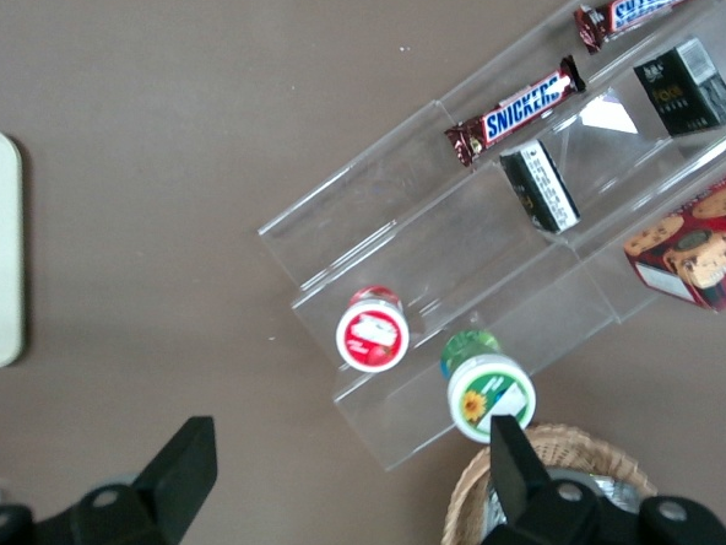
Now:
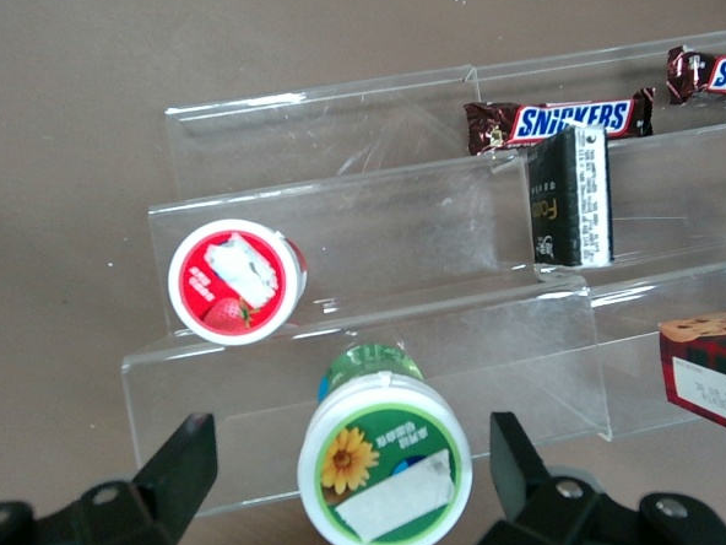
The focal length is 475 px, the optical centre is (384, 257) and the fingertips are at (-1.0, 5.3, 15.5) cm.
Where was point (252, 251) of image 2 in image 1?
[374, 319]
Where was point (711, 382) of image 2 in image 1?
[656, 276]
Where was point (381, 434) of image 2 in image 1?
[482, 388]
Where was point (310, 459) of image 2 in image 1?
[456, 411]
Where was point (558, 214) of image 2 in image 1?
[533, 204]
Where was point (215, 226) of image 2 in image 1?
[349, 314]
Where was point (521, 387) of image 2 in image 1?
[554, 316]
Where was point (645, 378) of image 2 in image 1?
[630, 276]
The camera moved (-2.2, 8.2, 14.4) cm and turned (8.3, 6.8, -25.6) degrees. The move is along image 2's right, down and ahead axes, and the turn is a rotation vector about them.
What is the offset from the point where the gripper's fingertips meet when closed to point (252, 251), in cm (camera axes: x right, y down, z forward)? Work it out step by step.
Match in image 1: (374, 319)
Lens distortion: small
With the camera's turn undone = (374, 319) rotated by (-8.3, -6.8, 25.6) degrees = (275, 366)
Parallax in y = 366 - 251 = 115 px
Pixels from centre = 366 - 257 = 109 px
Depth = (focal length × move down - pixels from centre × move ahead) / parallax = (475 × 8.2 - 109 × 14.4) / 115 = (3895 - 1569.6) / 115 = 2325.4 / 115 = 20.2 cm
Right of the camera = (x - centre x) × depth / focal length = (252 - 384) × 20.2 / 475 = -5.6 cm
Down from the camera = (y - centre y) × depth / focal length = (251 - 257) × 20.2 / 475 = -0.3 cm
From the fingertips = (right, down, depth) - fingertips = (-5.6, -0.3, 20.2) - (-1.0, 5.3, 15.5) = (-4.6, -5.6, 4.7) cm
Is that point where the fingertips would close? no
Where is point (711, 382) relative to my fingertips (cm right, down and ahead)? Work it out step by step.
Match in image 1: (656, 276)
Lens distortion: small
With the camera's turn undone = (656, 276) rotated by (-8.3, -6.8, 25.6) degrees = (546, 443)
Parallax in x = 546 - 711 = -165 px
Pixels from centre = 546 - 384 = 162 px
Depth = (focal length × move right - pixels from centre × move ahead) / parallax = (475 × (-2.2) - 162 × 14.4) / (-165) = (-1045 - 2332.8) / (-165) = -3377.8 / (-165) = 20.5 cm
Right of the camera ≈ 14.4 cm
Down from the camera ≈ 5.5 cm
From the fingertips = (right, down, depth) - fingertips = (14.4, 5.5, 20.5) - (-1.0, 5.3, 15.5) = (15.4, 0.2, 5.0) cm
Is that point where the fingertips would close? no
